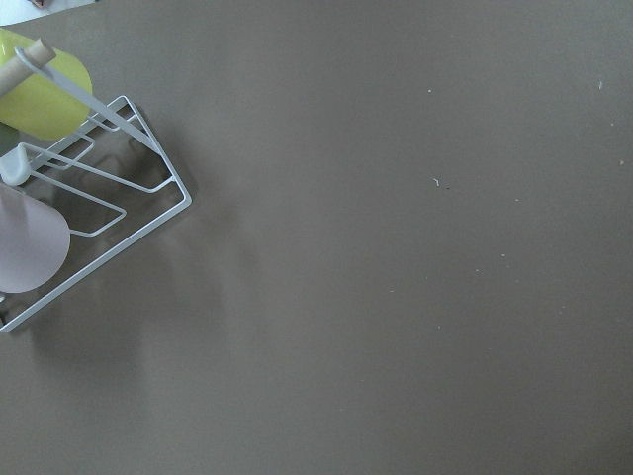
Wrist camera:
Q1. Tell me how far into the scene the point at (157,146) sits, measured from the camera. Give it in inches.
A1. 17.3 inches.

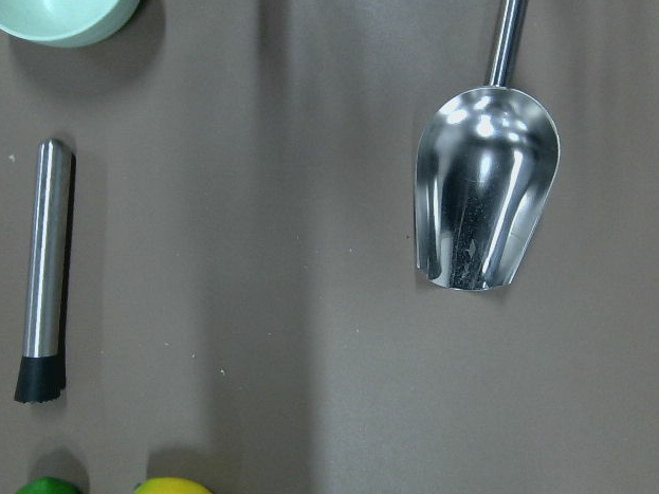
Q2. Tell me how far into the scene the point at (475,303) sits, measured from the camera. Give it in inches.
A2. 14.7 inches.

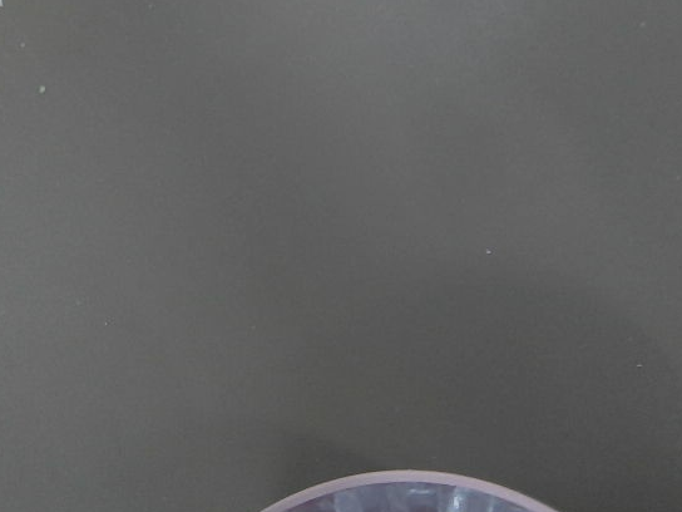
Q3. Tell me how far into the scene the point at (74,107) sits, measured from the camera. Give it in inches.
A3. 13.4 inches.

